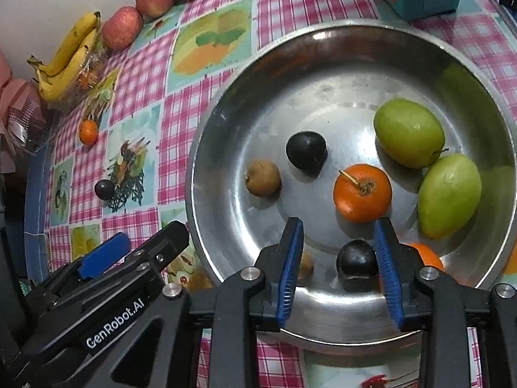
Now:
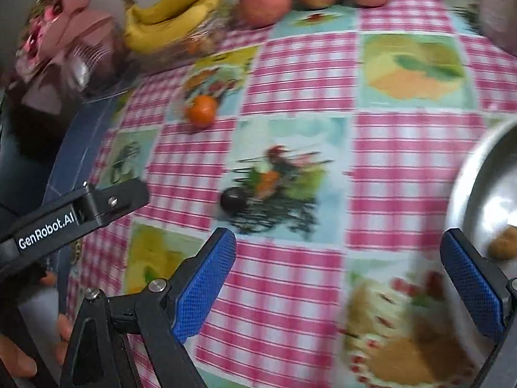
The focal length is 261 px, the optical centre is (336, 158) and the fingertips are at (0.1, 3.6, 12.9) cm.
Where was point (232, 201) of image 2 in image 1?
[101, 192]
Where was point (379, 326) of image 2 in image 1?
[184, 264]
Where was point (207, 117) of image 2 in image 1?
[90, 136]
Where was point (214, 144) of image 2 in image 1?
[98, 154]
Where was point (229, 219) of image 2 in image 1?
[108, 204]
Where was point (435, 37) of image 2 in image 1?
[235, 4]
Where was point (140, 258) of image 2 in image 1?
[76, 253]
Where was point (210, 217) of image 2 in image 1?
[101, 207]
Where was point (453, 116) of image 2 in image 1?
[230, 72]
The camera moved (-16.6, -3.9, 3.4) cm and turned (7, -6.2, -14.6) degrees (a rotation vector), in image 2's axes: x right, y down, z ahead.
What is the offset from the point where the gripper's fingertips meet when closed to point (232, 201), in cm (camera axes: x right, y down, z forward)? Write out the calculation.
Same point in image 1: (101, 192)
Lens distortion: too large to triangulate
Depth by eye: about 19.9 cm
Right of the camera: about -8.5 cm
Down from the camera: about 3.5 cm
Offset = (right, down, depth) - fingertips = (-8.5, 3.5, 19.9) - (0.1, 3.6, 12.9) = (-8.6, -0.1, 7.0) cm
Is that point where the fingertips would close? no
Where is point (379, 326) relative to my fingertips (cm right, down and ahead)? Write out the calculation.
Same point in image 1: (184, 264)
Lens distortion: too large to triangulate
Depth by eye: about 15.7 cm
Right of the camera: about 3.0 cm
Down from the camera: about 12.1 cm
Offset = (right, down, depth) - fingertips = (3.0, 12.1, 15.7) - (0.1, 3.6, 12.9) = (2.9, 8.5, 2.8) cm
Is that point where the fingertips would close? no
